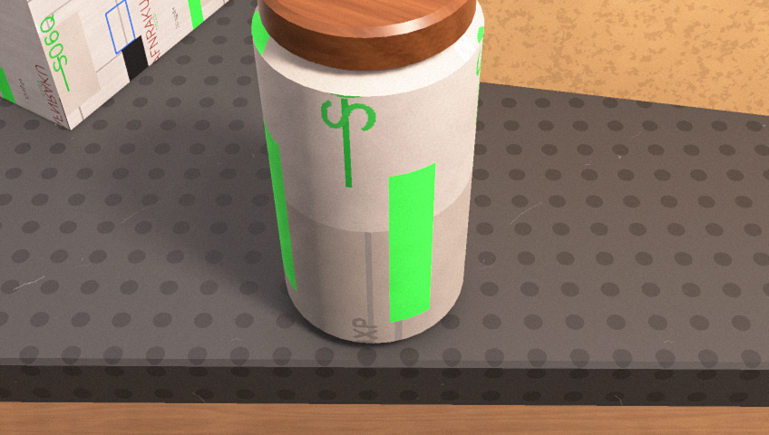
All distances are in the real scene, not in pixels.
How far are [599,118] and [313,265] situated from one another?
179mm

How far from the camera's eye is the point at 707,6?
16.22 inches

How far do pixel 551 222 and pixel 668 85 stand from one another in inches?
3.81

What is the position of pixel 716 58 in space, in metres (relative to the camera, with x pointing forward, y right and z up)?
(0.430, 0.147, 0.071)

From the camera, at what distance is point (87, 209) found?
16.22 inches

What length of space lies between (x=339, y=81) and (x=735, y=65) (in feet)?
0.772

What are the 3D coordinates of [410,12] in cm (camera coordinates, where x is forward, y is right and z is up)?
(26.2, 0.7, 5.5)

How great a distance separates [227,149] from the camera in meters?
0.436

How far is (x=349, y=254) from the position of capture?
0.321m

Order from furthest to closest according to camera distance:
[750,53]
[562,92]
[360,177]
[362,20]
[562,92] > [750,53] > [360,177] > [362,20]

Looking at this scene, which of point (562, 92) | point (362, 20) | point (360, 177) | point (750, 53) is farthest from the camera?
point (562, 92)

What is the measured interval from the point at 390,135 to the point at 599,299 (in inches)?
5.46

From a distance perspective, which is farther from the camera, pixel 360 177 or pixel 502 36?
pixel 502 36

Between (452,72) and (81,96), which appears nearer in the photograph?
(452,72)

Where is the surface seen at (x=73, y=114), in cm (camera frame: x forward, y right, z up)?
(44.1, -14.2, 4.7)

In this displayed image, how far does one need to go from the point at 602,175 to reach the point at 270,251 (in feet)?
0.484

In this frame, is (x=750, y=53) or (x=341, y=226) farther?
(x=750, y=53)

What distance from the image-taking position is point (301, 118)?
0.928 ft

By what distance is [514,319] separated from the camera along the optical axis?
37.1 centimetres

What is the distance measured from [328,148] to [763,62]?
23.6cm

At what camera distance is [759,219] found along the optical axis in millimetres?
405

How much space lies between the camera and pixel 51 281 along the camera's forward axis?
15.20 inches

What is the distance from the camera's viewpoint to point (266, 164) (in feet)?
1.408
